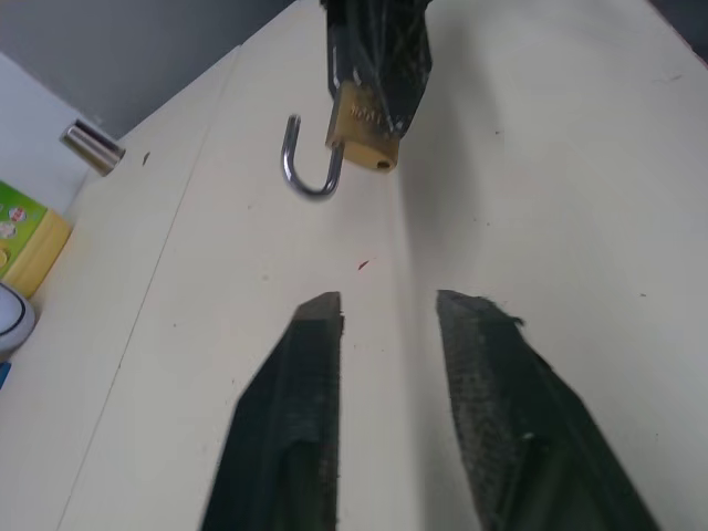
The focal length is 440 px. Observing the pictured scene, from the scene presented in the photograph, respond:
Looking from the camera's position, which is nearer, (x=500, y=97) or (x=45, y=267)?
(x=500, y=97)

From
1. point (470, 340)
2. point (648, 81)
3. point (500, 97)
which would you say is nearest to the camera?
point (470, 340)

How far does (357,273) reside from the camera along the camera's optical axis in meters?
0.223

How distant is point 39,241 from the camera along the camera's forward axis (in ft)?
1.800

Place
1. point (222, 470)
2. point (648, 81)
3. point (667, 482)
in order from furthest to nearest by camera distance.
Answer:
1. point (648, 81)
2. point (667, 482)
3. point (222, 470)

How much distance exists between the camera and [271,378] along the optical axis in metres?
0.071

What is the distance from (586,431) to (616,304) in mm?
94

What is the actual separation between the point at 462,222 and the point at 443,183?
31 millimetres

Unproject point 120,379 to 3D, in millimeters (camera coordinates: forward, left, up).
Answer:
(319, 172, -83)

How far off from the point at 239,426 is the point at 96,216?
61.1 centimetres

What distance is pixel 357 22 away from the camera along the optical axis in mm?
130

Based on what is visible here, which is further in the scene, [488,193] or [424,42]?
[488,193]

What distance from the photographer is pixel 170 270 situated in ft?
1.177

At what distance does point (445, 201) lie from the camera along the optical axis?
212mm

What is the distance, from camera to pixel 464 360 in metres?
0.081

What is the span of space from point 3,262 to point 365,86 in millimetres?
566

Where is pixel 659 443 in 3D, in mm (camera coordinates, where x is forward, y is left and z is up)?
(116, -82, -47)

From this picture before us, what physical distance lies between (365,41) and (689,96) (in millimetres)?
132

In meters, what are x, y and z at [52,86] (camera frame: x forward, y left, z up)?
(0.693, 0.486, 0.293)

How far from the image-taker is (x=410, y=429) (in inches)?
6.35

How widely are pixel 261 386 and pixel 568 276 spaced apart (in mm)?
125

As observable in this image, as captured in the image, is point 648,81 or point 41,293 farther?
point 41,293

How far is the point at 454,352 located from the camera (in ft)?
0.290
